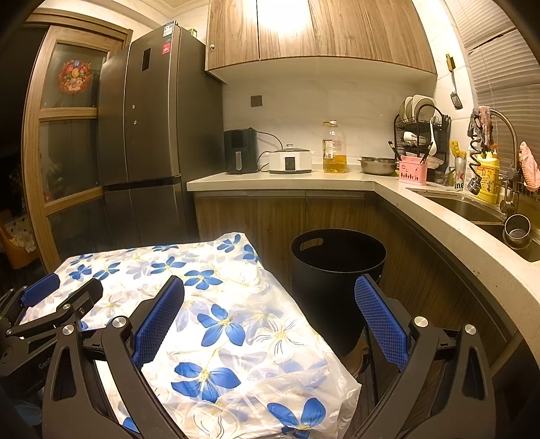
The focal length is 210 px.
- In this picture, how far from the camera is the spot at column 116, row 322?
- 6.3 centimeters
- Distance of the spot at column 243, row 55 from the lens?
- 98.3 centimeters
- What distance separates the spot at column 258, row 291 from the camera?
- 42.5 centimeters
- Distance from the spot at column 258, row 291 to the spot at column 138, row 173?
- 100.7 centimeters
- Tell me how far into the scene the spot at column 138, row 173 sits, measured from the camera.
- 99.5 centimeters
